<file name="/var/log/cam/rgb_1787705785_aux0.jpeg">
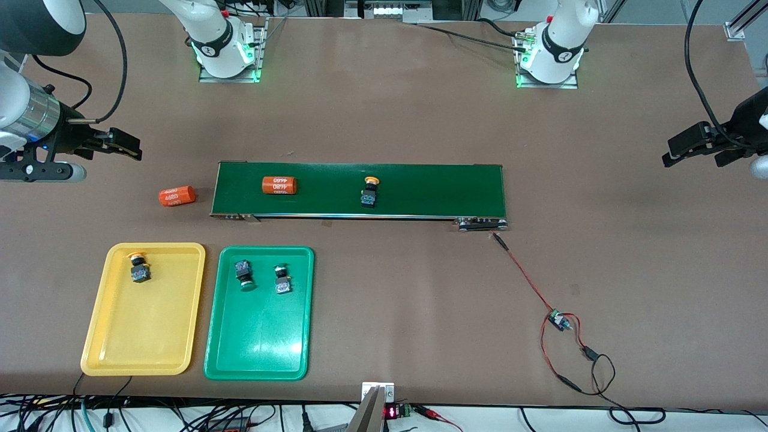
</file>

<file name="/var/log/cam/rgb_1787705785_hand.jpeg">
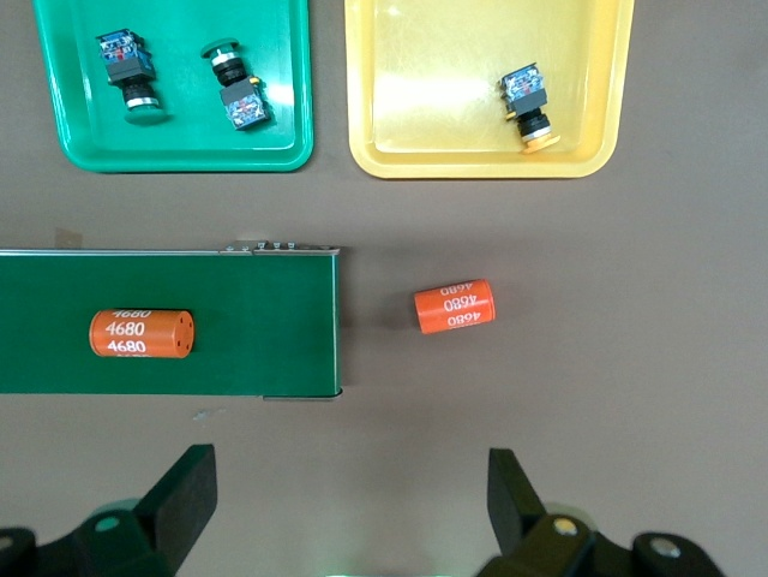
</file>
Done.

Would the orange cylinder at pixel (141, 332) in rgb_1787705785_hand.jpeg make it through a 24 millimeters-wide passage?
Nope

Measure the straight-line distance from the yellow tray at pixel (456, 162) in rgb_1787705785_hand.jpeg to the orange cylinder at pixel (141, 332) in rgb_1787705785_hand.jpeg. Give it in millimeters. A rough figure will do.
350 millimeters

